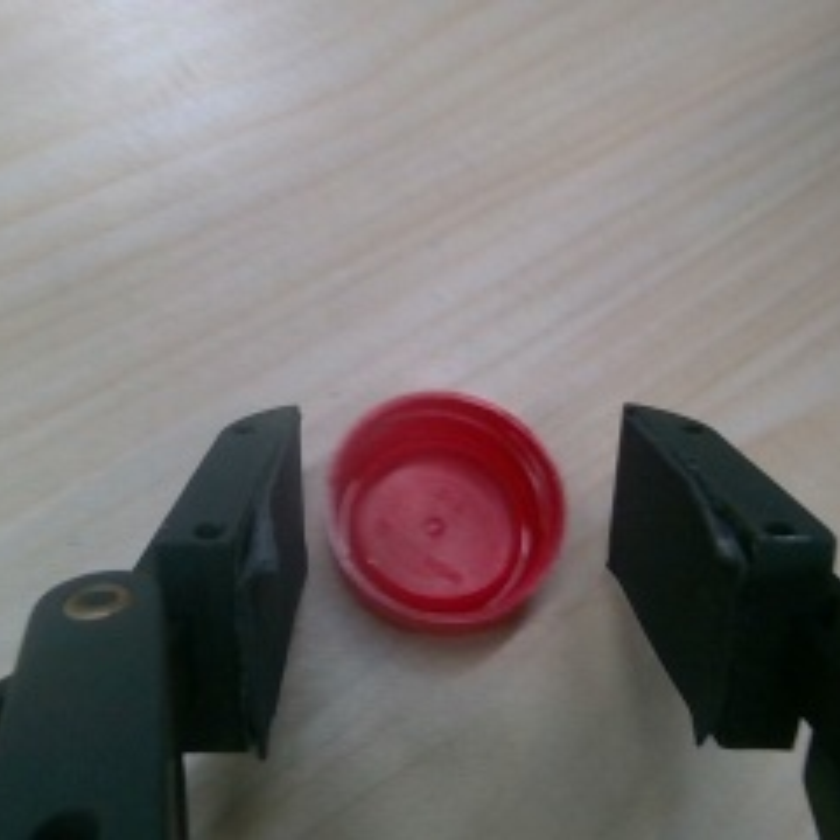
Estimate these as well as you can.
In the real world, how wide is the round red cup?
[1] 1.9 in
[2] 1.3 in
[2]
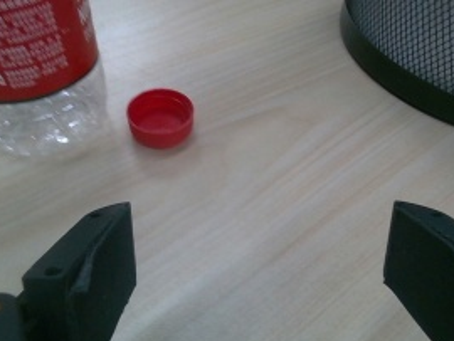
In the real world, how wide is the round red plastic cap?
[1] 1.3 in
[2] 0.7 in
[1]
